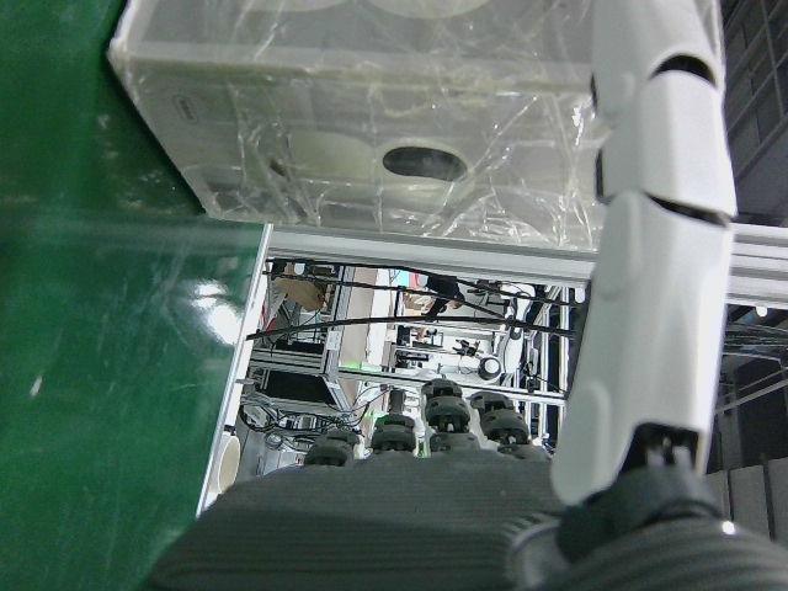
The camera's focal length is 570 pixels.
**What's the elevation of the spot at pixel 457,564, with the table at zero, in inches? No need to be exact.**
4 in

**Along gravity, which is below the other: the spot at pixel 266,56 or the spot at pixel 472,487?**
the spot at pixel 266,56

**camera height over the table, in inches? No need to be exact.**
4 in

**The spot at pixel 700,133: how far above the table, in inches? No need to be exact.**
5 in

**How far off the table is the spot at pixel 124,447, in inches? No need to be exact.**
0 in

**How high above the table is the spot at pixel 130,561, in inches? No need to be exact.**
0 in

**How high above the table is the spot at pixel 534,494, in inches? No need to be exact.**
4 in

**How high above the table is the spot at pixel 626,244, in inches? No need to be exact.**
5 in

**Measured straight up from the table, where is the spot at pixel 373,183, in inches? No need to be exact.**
3 in

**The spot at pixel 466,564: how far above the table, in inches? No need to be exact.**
4 in

